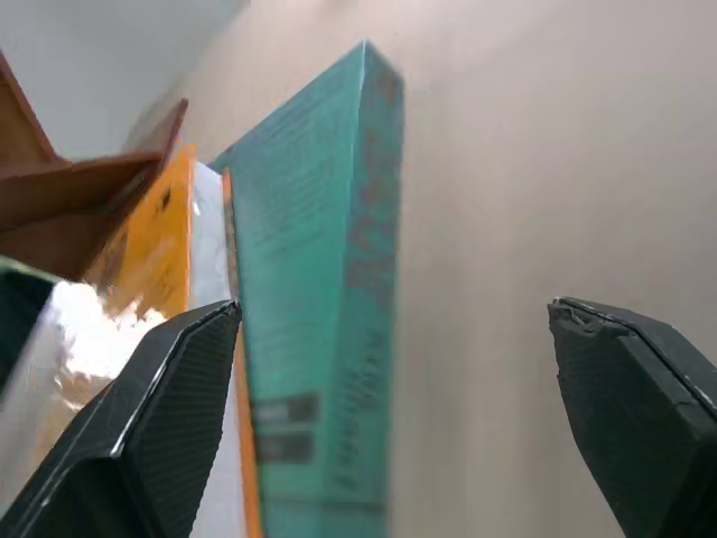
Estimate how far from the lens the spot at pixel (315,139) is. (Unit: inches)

8.4 inches

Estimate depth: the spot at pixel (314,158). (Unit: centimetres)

20.6 centimetres

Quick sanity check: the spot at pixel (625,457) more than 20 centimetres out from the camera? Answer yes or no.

no

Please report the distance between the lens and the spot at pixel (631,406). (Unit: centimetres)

6.8 centimetres

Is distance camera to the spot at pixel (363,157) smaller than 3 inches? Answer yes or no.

no

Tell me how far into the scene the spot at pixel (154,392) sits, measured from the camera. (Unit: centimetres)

6.3 centimetres

